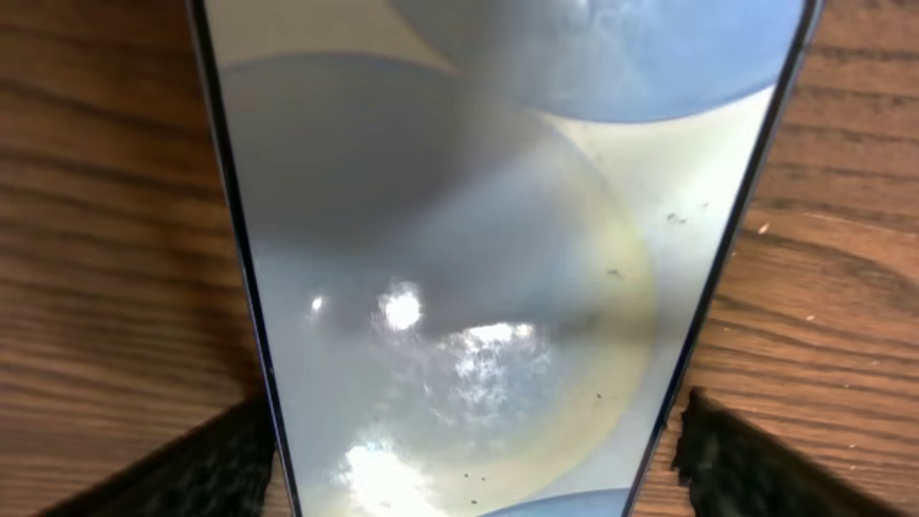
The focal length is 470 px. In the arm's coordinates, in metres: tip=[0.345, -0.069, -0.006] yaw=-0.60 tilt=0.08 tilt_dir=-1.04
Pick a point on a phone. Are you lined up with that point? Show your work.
Phone: at (493, 152)
Going straight down, the gripper lands at: (455, 424)
Offset right in the picture ≈ 0.004 m
Offset up in the picture ≈ 0.057 m
Picture right, in the arm's axes = (cos(yaw), sin(yaw)) = (cos(-0.60), sin(-0.60)) = (0.825, -0.565)
Picture up, in the arm's axes = (-sin(yaw), cos(yaw)) = (0.565, 0.825)
Move = offset right · picture right + offset up · picture up = 0.004 · (0.825, -0.565) + 0.057 · (0.565, 0.825) = (0.036, 0.045) m
Goal = tip + move = (0.345, -0.069) + (0.036, 0.045) = (0.381, -0.024) m
Length of the move = √(0.036² + 0.045²) = 0.058 m
Lined up (within 0.02 m)? 0.058 ≥ 0.02, so no
